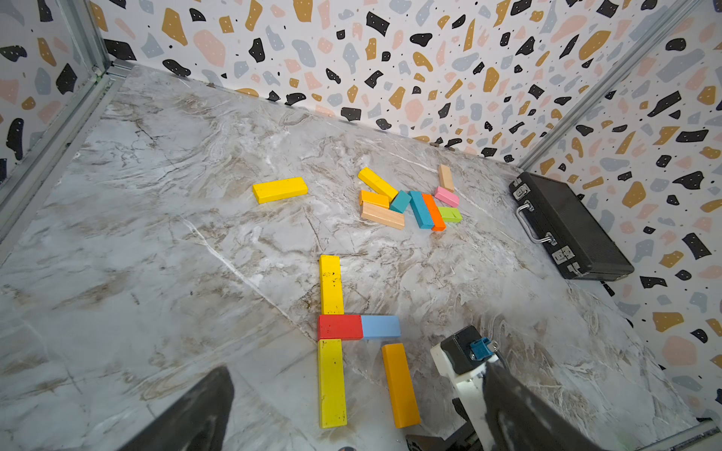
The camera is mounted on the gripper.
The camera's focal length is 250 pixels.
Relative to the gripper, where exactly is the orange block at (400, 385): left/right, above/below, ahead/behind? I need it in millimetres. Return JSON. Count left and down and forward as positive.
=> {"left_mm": -57, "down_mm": 222, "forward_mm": 148}
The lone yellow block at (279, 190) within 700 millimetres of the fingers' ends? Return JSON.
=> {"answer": true}
